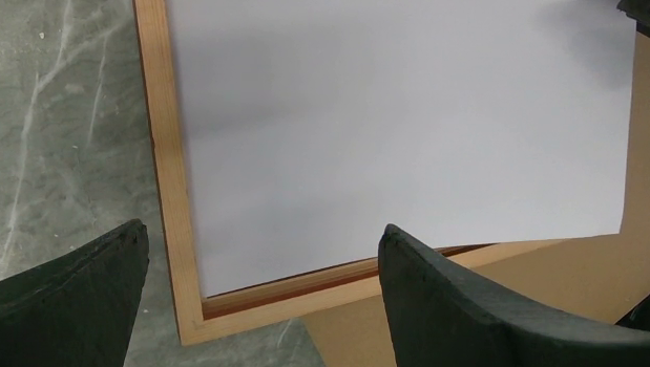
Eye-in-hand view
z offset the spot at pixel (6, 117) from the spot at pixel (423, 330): 10.6 cm
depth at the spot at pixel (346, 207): 31.5 cm
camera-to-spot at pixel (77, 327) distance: 9.2 cm
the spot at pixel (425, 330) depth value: 10.3 cm
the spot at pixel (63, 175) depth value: 23.0 cm
